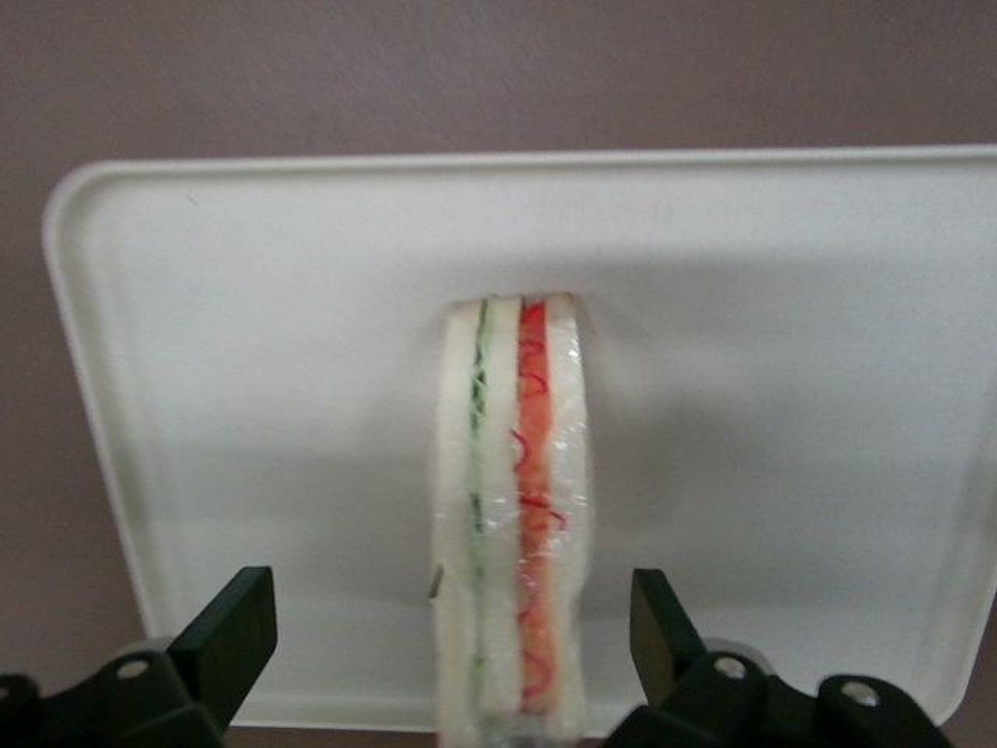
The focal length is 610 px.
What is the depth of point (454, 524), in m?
0.181
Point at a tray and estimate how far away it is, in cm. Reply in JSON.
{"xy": [236, 391], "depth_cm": 25.3}
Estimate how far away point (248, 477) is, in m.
0.267
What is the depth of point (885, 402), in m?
0.240
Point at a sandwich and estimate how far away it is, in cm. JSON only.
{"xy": [513, 516], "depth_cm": 17.8}
